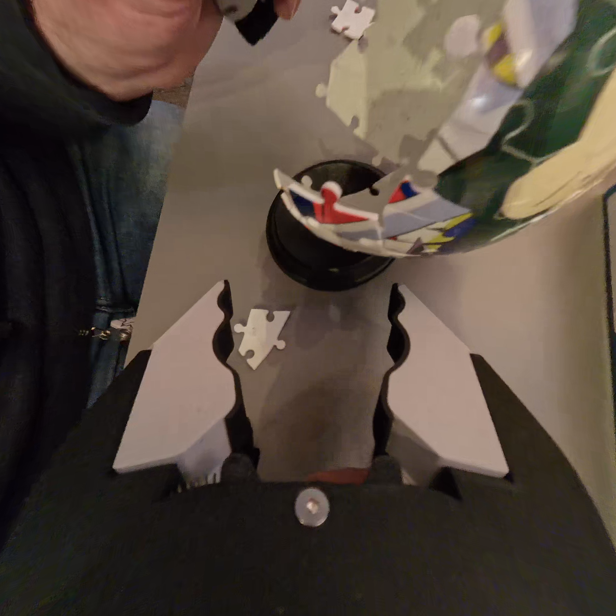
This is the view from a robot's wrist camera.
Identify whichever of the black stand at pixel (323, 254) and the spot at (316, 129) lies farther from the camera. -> The spot at (316, 129)
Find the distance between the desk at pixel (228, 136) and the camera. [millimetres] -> 219 millimetres
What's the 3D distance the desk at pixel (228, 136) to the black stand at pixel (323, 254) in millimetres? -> 130 millimetres
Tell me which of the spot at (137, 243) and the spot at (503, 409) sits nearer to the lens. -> The spot at (503, 409)
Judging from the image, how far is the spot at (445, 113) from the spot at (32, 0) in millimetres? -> 193 millimetres
